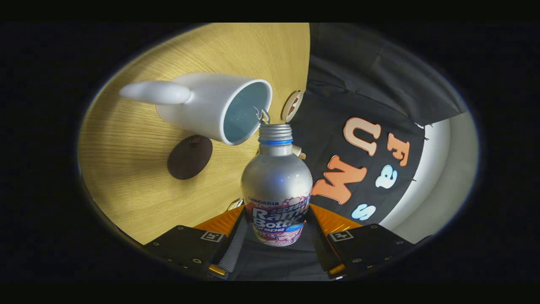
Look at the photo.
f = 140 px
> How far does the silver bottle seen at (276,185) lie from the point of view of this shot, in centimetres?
~9.8 cm
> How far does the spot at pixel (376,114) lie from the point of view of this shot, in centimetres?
~72.3 cm
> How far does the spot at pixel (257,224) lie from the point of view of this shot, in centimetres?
~11.7 cm
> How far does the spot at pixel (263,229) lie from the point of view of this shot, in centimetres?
~11.7 cm
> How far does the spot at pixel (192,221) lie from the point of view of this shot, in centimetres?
~29.0 cm
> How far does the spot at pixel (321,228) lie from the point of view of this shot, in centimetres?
~8.5 cm
